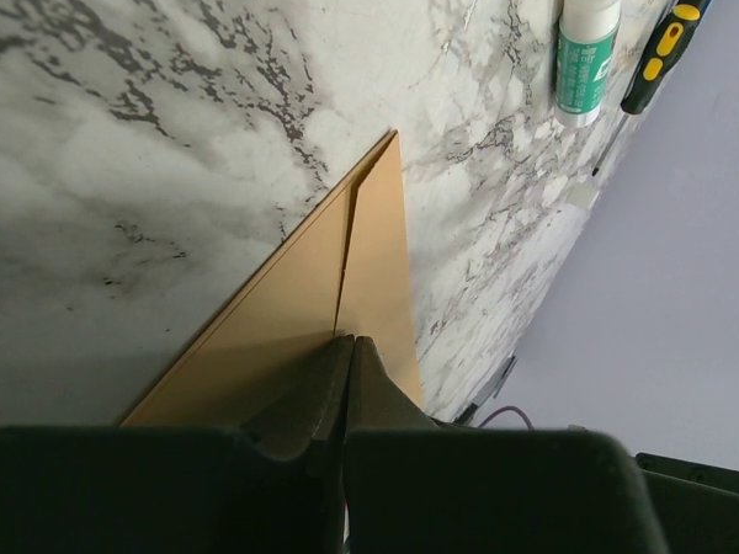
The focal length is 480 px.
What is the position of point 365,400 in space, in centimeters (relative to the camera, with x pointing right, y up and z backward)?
(-0.1, -2.4, -9.1)

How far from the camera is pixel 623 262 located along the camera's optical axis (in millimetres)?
754

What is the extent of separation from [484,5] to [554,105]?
0.396 feet

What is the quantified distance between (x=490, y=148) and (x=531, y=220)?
164 mm

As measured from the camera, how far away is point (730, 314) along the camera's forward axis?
697mm

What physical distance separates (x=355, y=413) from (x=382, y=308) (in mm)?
81

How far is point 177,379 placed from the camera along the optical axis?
91 mm

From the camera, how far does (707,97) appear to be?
2.234 ft

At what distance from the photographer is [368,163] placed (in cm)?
11.1

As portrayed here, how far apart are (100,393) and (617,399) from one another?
865 mm

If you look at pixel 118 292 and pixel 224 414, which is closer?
pixel 118 292

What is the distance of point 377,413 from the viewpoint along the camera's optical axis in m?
0.086

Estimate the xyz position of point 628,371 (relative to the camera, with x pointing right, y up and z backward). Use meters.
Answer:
(0.422, -0.154, -0.775)

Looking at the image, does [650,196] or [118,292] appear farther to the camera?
[650,196]

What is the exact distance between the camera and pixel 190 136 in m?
0.068

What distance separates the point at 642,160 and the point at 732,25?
0.202 m

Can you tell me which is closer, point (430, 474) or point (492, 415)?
point (430, 474)

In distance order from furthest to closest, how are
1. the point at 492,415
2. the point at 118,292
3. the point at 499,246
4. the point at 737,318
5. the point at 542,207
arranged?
1. the point at 492,415
2. the point at 737,318
3. the point at 542,207
4. the point at 499,246
5. the point at 118,292

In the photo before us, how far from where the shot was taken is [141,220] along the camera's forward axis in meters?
0.068

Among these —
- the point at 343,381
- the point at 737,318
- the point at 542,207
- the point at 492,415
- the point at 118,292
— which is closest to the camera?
the point at 118,292

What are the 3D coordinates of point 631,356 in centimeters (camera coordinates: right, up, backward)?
(42.3, -12.8, -76.9)

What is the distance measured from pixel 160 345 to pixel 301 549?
0.142 feet

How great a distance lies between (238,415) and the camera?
0.388 ft
